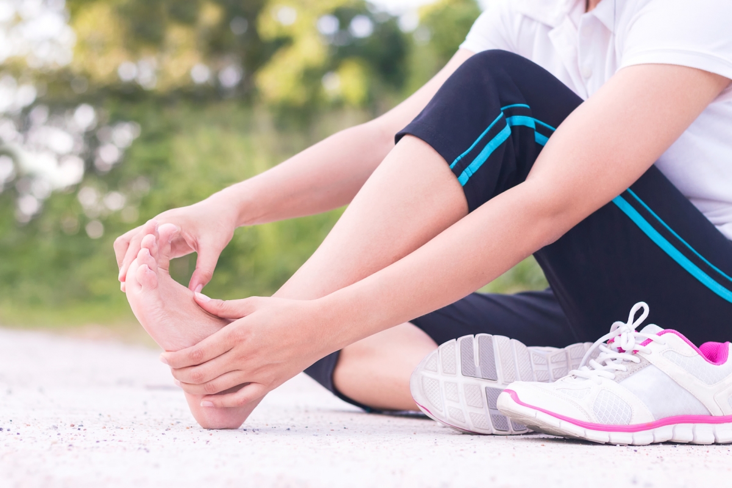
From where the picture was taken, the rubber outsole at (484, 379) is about 40.5 inches away.
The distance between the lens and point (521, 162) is 41.9 inches.
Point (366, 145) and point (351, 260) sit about 11.2 inches from each other.
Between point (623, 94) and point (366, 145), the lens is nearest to point (623, 94).
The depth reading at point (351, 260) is 39.2 inches.
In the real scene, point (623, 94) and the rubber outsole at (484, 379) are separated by 12.5 inches, point to point.
